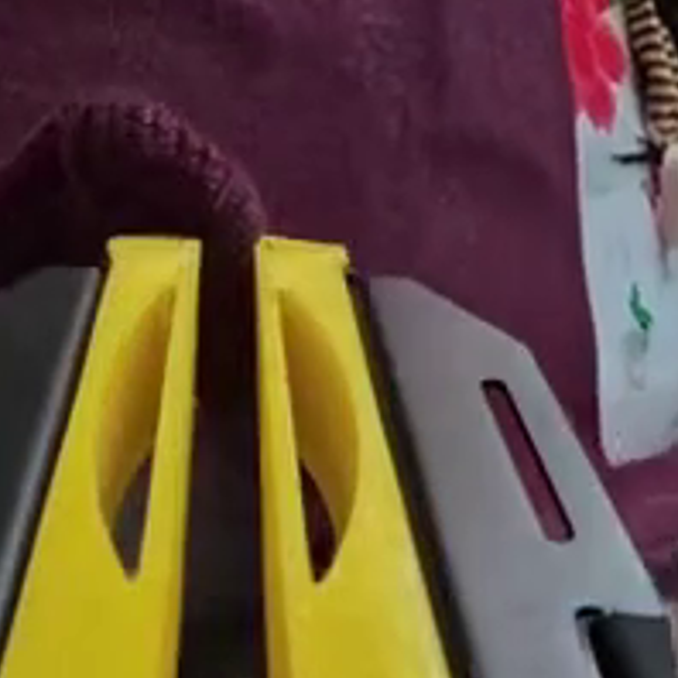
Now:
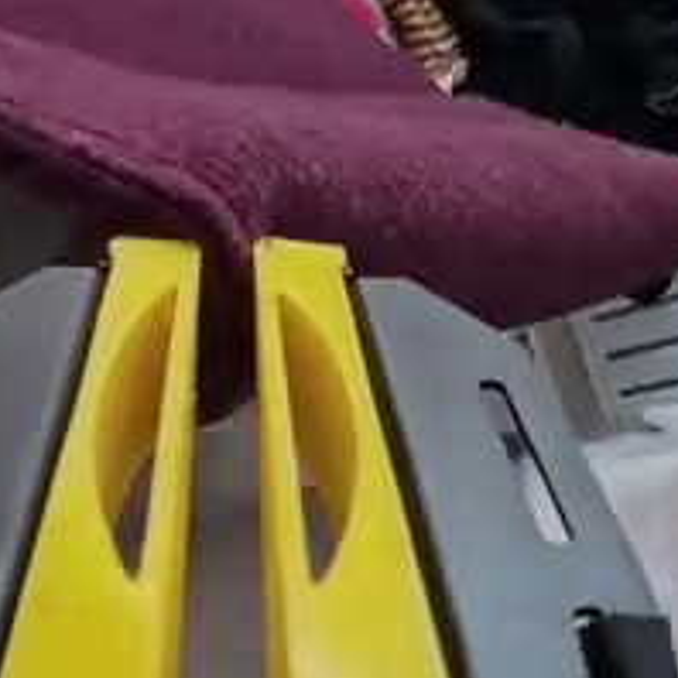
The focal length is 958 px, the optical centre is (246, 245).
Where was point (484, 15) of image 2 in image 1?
out of view
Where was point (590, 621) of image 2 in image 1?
on the gripper
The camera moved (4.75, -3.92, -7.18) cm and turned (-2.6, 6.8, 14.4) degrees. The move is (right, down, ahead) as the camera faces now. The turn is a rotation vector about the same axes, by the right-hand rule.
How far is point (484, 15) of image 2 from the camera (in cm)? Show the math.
In image 1: out of view, so can't triangulate
Depth ≈ 78.8 cm
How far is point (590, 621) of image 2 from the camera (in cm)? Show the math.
In image 1: it moves with the camera, so can't triangulate
Depth ≈ 7.6 cm
